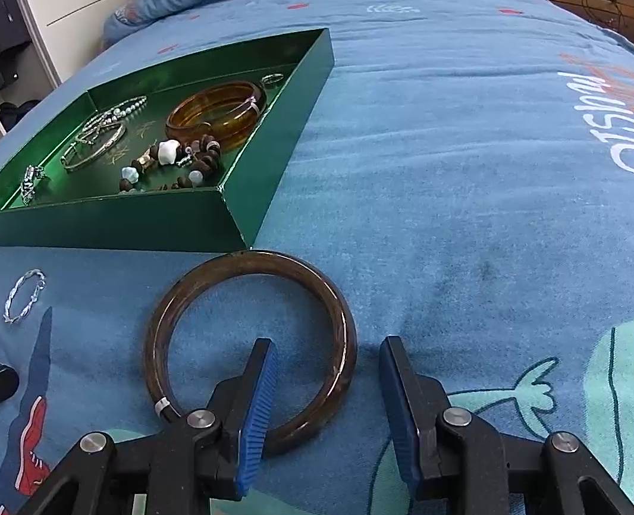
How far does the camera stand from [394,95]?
0.224 m

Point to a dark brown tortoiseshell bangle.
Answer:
[254, 341]

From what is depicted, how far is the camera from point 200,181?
0.612ft

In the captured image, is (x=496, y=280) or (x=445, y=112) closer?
(x=496, y=280)

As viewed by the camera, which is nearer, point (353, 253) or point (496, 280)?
point (496, 280)

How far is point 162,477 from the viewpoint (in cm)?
5.6

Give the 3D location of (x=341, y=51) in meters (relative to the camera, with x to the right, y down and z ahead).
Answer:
(0.022, -0.199, 0.314)

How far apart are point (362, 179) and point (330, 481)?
5.04 inches

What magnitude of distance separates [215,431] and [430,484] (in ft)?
0.153

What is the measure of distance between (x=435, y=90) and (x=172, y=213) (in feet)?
0.607

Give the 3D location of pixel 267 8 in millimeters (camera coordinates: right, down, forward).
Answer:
(-105, -507, 617)

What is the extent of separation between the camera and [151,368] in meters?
0.114

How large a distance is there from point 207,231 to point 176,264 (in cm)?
2.5

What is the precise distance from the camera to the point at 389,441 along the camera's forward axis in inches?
3.61

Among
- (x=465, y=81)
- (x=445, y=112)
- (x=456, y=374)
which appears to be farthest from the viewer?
(x=465, y=81)

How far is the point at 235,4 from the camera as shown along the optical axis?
81.5 centimetres

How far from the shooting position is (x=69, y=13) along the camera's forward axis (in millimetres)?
1084

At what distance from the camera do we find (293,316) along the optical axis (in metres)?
0.126
